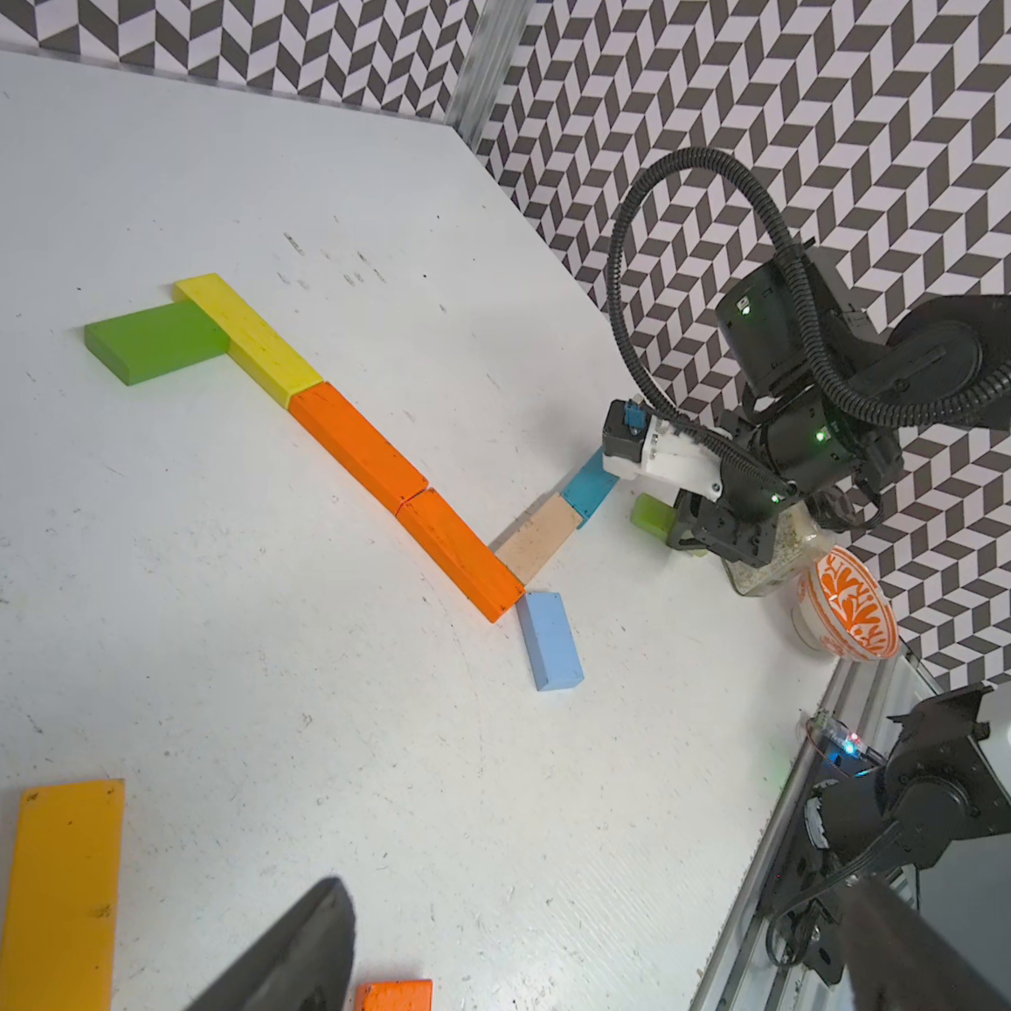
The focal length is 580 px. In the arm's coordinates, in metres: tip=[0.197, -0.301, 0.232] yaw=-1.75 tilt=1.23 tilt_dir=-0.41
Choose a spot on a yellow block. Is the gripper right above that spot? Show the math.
Yellow block: pixel (65, 866)
Spot straight below the gripper: (284, 997)
Error right in the picture ≈ -0.087 m
Error up in the picture ≈ 0.031 m
Picture right, in the arm's axes = (cos(yaw), sin(yaw)) = (cos(-1.75), sin(-1.75)) = (-0.178, -0.984)
Picture up, in the arm's axes = (-sin(yaw), cos(yaw)) = (0.984, -0.178)
Move = error right × picture right + error up × picture up = -0.087 × (-0.178, -0.984) + 0.031 × (0.984, -0.178) = (0.046, 0.080) m
New position = tip + move = (0.197, -0.301) + (0.046, 0.080) = (0.243, -0.221) m
Distance to move = √(0.046² + 0.080²) = 0.092 m
Lined up (within 0.02 m)? 0.092 ≥ 0.02, so no
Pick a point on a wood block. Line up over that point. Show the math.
Wood block: pixel (427, 516)
Spot straight below the gripper: (284, 997)
Error right in the picture ≈ 0.017 m
Error up in the picture ≈ 0.233 m
Picture right, in the arm's axes = (cos(yaw), sin(yaw)) = (cos(-1.75), sin(-1.75)) = (-0.178, -0.984)
Picture up, in the arm's axes = (-sin(yaw), cos(yaw)) = (0.984, -0.178)
Move = error right × picture right + error up × picture up = 0.017 × (-0.178, -0.984) + 0.233 × (0.984, -0.178) = (0.226, -0.058) m
New position = tip + move = (0.197, -0.301) + (0.226, -0.058) = (0.423, -0.359) m
Distance to move = √(0.226² + (-0.058)²) = 0.233 m
Lined up to begin with (within 0.02 m)? 0.233 ≥ 0.02, so no
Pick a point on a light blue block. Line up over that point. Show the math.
Light blue block: pixel (550, 640)
Spot straight below the gripper: (284, 997)
Error right in the picture ≈ 0.112 m
Error up in the picture ≈ 0.182 m
Picture right, in the arm's axes = (cos(yaw), sin(yaw)) = (cos(-1.75), sin(-1.75)) = (-0.178, -0.984)
Picture up, in the arm's axes = (-sin(yaw), cos(yaw)) = (0.984, -0.178)
Move = error right × picture right + error up × picture up = 0.112 × (-0.178, -0.984) + 0.182 × (0.984, -0.178) = (0.159, -0.143) m
New position = tip + move = (0.197, -0.301) + (0.159, -0.143) = (0.356, -0.444) m
Distance to move = √(0.159² + (-0.143)²) = 0.214 m
Lined up to begin with (within 0.02 m)? 0.214 ≥ 0.02, so no
